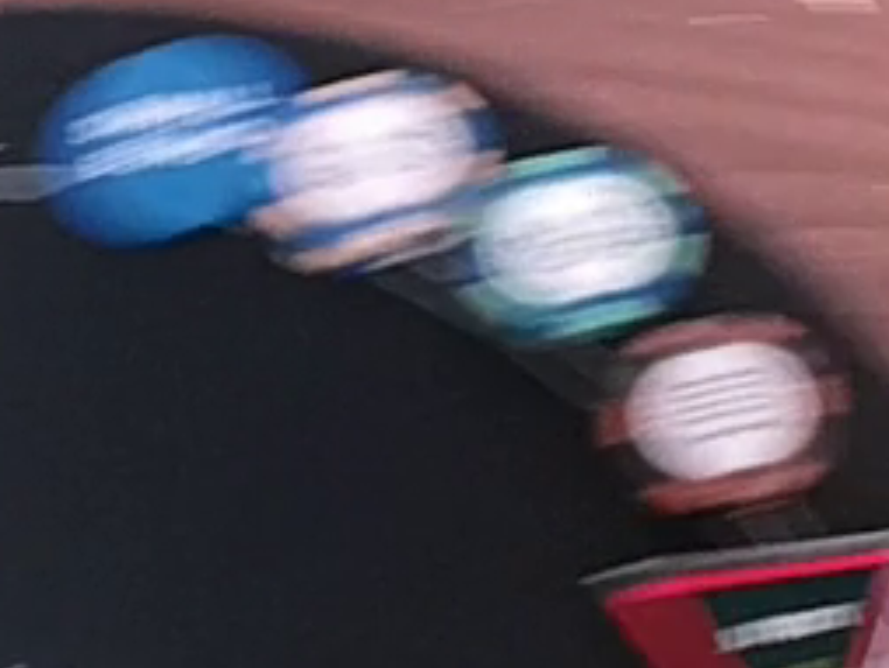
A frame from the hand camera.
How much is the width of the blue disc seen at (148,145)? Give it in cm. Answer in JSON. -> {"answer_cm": 5.4}
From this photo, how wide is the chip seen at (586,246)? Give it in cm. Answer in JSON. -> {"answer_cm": 4.9}
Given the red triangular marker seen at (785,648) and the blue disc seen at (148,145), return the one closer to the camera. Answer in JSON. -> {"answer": "red triangular marker"}
